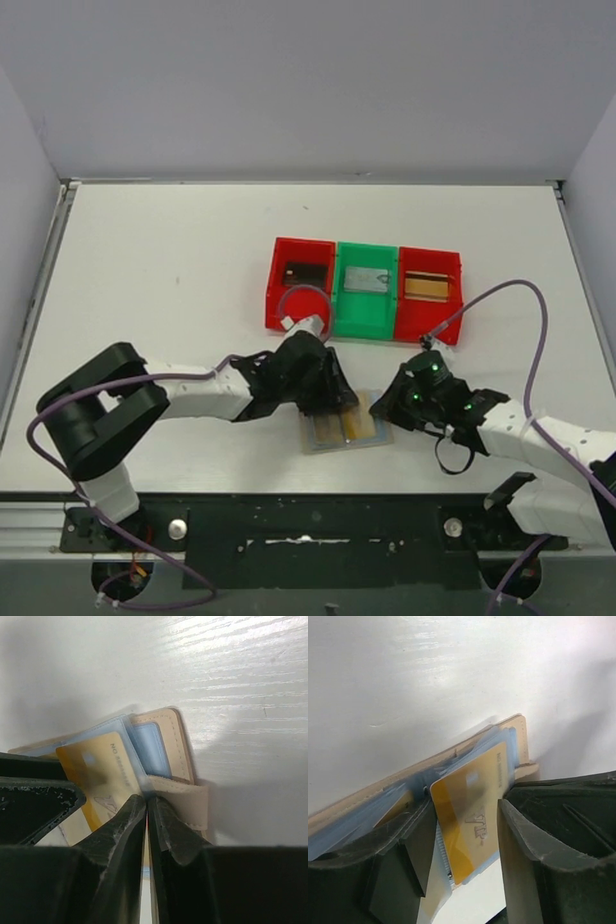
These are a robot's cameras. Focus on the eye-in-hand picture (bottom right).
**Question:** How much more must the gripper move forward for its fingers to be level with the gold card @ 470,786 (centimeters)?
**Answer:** 1.5

